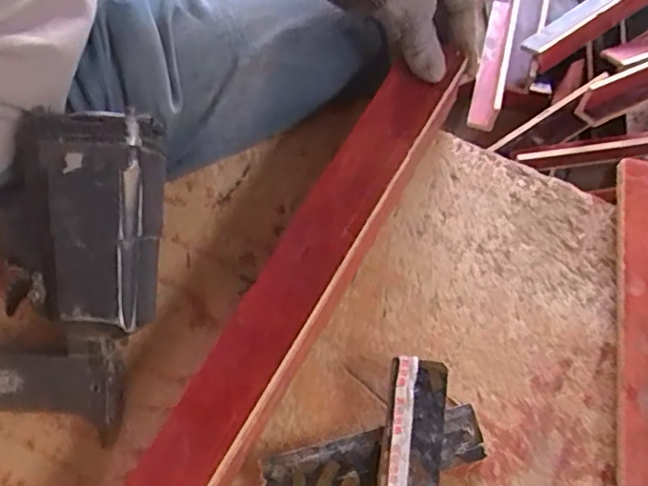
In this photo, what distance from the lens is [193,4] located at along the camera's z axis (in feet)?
1.504

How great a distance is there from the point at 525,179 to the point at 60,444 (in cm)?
44.2

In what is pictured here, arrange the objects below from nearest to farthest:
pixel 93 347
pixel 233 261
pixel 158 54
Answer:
pixel 93 347, pixel 158 54, pixel 233 261

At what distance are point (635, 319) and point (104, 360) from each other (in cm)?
40.6

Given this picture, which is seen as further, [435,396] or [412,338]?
[412,338]

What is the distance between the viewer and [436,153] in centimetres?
51.8

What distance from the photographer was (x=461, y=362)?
1.448 ft

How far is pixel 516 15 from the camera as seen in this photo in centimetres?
125.1

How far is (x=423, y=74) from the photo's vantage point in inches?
18.36

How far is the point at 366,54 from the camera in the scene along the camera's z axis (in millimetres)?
516

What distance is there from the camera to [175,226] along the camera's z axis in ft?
1.604

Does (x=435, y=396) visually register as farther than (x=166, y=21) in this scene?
No

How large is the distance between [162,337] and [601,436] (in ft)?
1.145

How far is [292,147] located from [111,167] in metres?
0.189

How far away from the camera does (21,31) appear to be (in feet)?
1.229

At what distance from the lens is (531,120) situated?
3.872 feet

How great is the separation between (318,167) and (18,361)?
11.50 inches

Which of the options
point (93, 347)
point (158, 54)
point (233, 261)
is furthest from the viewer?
point (233, 261)

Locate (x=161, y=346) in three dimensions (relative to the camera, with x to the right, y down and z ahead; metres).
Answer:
(-0.131, 0.085, 0.444)

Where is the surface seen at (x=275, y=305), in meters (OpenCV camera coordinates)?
(-0.035, 0.047, 0.401)

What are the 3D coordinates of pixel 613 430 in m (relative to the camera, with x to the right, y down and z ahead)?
(0.219, 0.144, 0.418)

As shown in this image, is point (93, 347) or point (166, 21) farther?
point (166, 21)

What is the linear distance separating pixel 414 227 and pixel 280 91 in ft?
0.521
